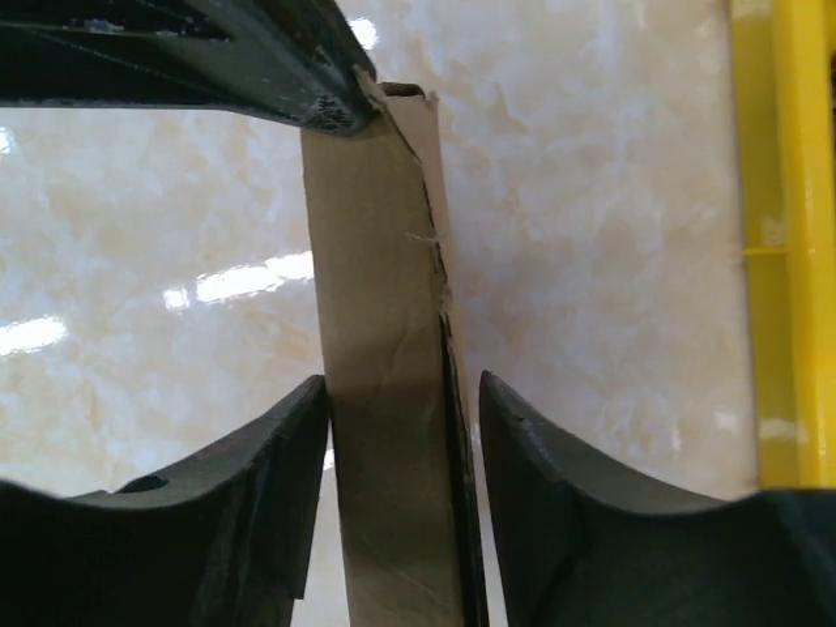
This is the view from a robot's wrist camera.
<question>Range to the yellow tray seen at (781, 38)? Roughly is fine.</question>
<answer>Around 185 mm.</answer>
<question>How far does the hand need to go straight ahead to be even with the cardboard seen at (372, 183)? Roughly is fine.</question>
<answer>Around 21 mm.</answer>
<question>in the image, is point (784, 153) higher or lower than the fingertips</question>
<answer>Higher.</answer>
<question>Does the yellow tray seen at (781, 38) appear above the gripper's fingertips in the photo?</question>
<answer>Yes.</answer>
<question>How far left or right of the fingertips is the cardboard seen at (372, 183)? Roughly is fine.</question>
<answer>7 mm left.</answer>
